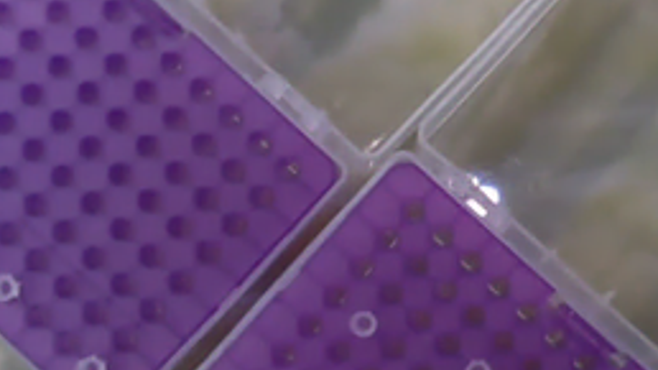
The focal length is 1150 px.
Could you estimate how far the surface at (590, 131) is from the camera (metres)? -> Roughly 0.300 m.
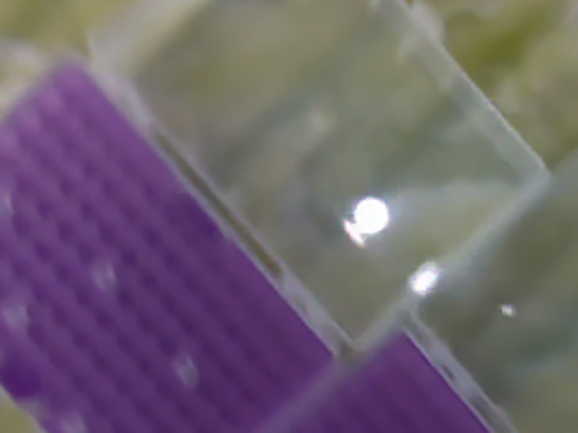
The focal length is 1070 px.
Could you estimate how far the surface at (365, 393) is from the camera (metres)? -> Roughly 0.313 m.
